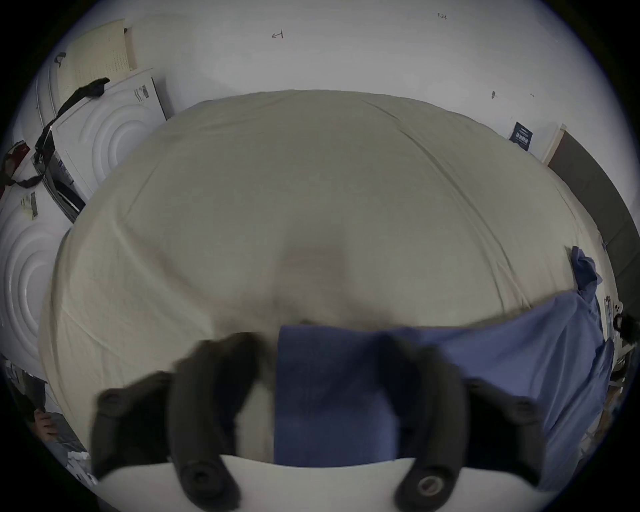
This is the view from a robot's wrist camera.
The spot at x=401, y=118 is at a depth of 12.0 in.
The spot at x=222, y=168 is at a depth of 7.7 in.
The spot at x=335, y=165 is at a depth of 7.4 in.
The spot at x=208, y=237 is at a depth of 5.5 in.
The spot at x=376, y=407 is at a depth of 3.5 in.
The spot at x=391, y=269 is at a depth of 4.9 in.
